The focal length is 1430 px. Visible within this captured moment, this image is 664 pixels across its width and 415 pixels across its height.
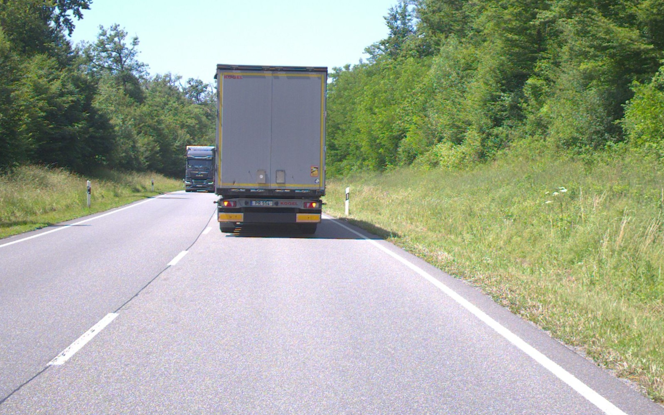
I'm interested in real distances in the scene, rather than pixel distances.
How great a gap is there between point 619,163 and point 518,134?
80.7 ft

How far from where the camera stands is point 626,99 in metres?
44.1

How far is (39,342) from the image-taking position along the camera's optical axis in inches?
504

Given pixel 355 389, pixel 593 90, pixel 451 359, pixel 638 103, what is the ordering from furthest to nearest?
pixel 593 90 > pixel 638 103 > pixel 451 359 > pixel 355 389

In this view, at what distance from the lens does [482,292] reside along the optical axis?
735 inches

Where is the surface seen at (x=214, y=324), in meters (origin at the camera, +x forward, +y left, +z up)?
(14.32, 1.17, -1.16)

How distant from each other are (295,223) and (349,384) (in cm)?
2298

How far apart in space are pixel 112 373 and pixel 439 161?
6863cm

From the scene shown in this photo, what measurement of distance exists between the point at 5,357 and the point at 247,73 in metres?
20.8

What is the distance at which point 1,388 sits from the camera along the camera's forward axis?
33.3ft

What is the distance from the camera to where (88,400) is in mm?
9641

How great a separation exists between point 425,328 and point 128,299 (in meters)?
4.49

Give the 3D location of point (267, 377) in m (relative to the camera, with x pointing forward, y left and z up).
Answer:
(10.81, 0.48, -1.28)

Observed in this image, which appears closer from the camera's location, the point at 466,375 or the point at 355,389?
the point at 355,389

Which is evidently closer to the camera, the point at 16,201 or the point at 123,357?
the point at 123,357

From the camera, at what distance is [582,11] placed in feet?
149

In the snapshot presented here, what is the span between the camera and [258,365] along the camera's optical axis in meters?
11.4

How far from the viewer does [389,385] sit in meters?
10.3

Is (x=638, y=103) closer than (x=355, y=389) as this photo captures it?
No

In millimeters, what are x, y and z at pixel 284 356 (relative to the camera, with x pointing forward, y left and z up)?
(11890, 392, -1223)

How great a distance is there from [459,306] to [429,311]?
609 mm

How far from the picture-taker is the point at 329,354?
39.7 ft

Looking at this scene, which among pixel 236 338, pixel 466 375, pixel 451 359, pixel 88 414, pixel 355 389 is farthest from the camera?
pixel 236 338
